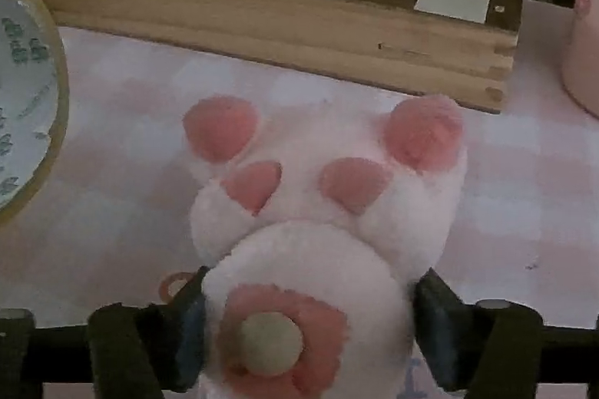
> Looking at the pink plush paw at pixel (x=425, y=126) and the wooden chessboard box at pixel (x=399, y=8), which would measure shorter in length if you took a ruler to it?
pink plush paw
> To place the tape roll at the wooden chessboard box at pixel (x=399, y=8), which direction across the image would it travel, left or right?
right
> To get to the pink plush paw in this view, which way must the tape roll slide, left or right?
right
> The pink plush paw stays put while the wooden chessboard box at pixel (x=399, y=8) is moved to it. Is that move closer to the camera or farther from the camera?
closer
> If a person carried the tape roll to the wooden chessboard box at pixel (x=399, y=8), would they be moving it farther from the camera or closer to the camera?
farther
